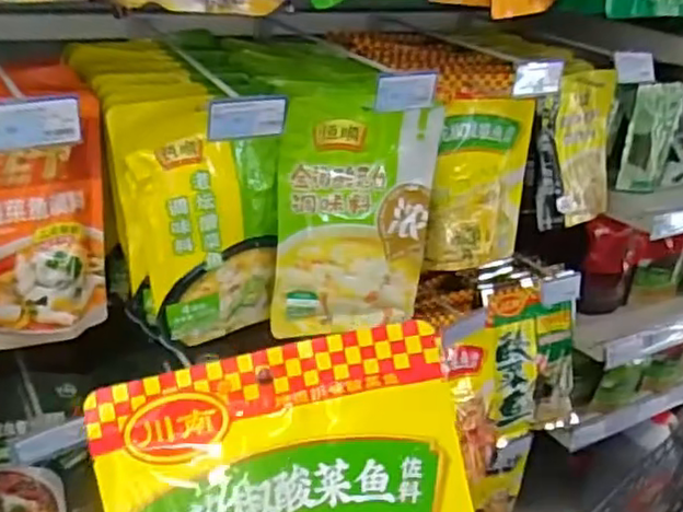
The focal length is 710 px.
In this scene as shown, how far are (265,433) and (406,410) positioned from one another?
7.6 centimetres

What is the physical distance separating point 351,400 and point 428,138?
55.8 cm

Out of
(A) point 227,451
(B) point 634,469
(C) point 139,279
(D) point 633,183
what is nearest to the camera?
(A) point 227,451

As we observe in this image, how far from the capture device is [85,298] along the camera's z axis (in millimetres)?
796

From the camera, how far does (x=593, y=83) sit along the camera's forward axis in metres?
1.048

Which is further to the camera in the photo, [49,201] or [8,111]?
[49,201]

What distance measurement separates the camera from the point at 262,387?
378mm

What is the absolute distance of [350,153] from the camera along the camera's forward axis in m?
0.862

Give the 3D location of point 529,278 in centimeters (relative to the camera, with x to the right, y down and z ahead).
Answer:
(31.6, 3.8, 120.0)

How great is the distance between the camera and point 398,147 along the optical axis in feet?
2.892

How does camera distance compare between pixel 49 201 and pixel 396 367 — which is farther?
pixel 49 201

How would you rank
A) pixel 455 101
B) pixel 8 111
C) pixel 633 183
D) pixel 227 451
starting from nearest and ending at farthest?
pixel 227 451 → pixel 8 111 → pixel 455 101 → pixel 633 183

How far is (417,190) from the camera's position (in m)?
0.908

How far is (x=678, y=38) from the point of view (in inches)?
39.48

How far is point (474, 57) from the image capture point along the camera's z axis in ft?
3.422

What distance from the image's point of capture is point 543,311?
1.178 metres

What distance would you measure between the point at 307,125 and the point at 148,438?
53.0 cm

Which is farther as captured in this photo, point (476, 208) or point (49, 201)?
point (476, 208)

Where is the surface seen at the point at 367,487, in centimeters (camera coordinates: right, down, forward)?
(1.4, 12.3, 37.7)

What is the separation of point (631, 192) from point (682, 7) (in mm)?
339

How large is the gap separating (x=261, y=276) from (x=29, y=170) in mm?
295

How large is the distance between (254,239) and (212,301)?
9.0 centimetres

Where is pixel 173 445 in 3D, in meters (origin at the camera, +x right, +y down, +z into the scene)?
(-0.087, 0.099, 0.368)
